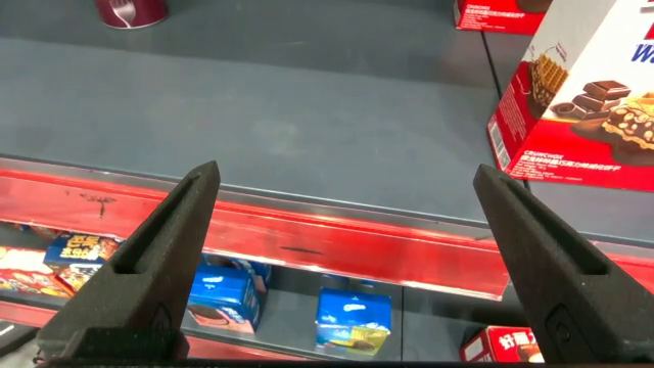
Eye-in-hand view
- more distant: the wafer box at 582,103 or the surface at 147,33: the surface at 147,33
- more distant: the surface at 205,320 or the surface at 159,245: the surface at 205,320
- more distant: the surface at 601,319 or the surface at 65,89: the surface at 65,89
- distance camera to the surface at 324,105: 25.0 centimetres
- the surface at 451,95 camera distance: 25.9 centimetres
